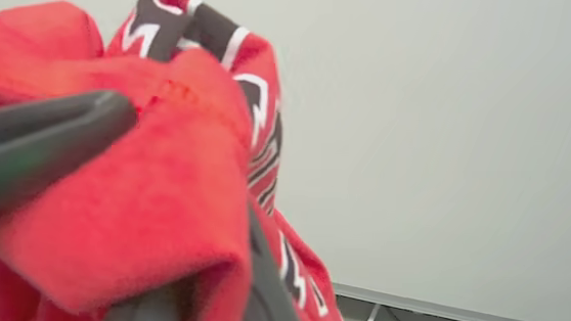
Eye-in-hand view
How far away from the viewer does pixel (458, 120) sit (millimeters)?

~555 mm

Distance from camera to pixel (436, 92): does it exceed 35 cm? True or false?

true

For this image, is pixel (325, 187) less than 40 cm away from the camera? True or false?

false

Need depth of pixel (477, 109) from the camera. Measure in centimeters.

~54.5 cm

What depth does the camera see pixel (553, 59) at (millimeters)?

~505 mm

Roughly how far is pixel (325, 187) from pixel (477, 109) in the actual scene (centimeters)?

~19.1 cm

